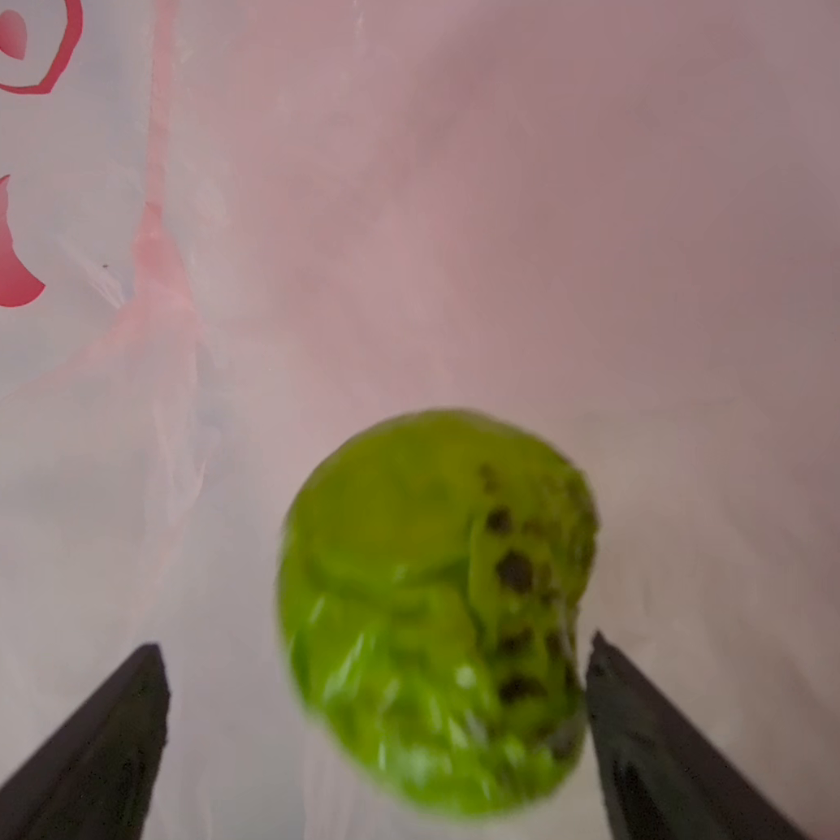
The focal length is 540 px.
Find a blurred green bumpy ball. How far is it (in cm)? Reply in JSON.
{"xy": [435, 612], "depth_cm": 9.0}
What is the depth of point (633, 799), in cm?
8.1
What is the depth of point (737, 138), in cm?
11.3
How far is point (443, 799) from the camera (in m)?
0.089
